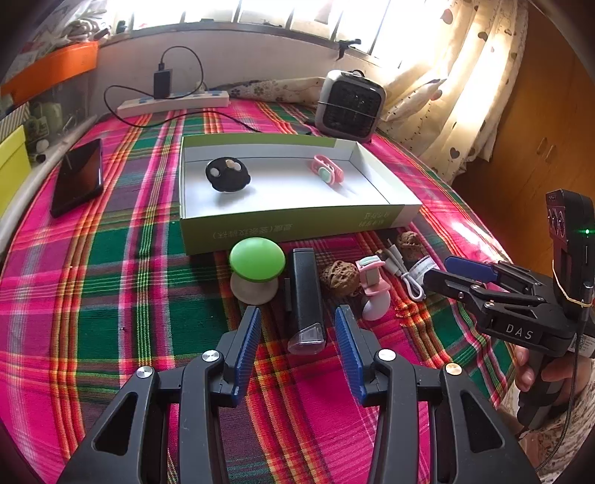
The black torch at (305, 298) appears at a camera distance of 13.0 cm.
The range from the camera to the white power strip at (172, 102) is 34.7 cm.
The box at (297, 223) sits 17.3 cm from the camera.
